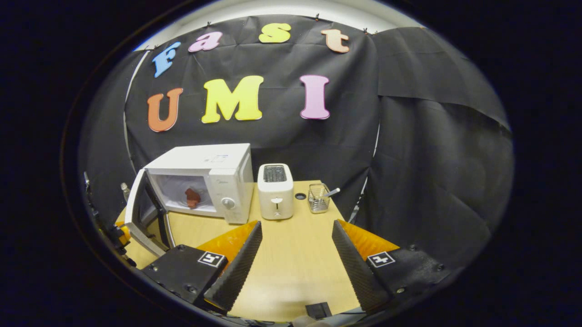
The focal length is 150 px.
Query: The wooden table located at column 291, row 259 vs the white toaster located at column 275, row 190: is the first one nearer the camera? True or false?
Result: True.
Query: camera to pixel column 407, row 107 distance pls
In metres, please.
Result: 0.543 m.
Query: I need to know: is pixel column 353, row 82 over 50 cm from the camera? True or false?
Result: True.
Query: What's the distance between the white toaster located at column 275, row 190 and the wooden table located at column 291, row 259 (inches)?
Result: 10.3 in.
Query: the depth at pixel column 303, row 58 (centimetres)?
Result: 65.0 cm.
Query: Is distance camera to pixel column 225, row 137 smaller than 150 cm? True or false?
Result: True.
